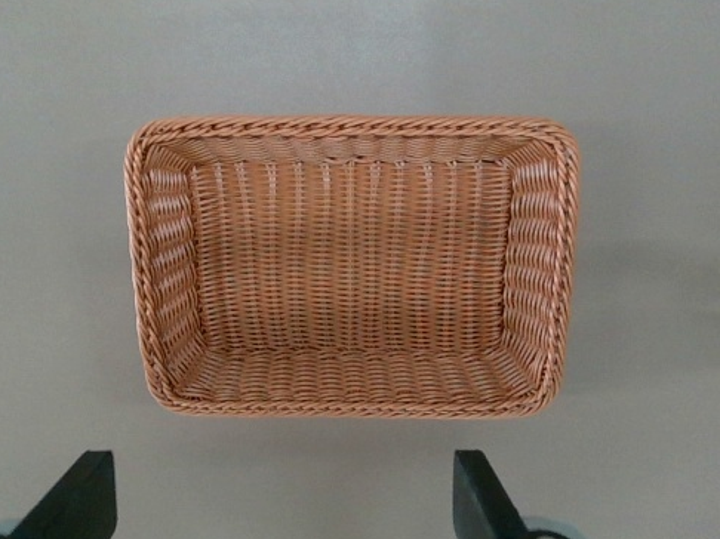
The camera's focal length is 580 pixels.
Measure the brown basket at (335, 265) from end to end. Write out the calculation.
True size ≈ 33.7 cm
Endpoints: (134, 264), (571, 268)
Apparent size = √((571 - 134)² + (268 - 264)²) = 437 px
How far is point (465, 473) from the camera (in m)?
0.14
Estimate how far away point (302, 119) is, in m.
0.42
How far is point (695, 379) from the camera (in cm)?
52.3
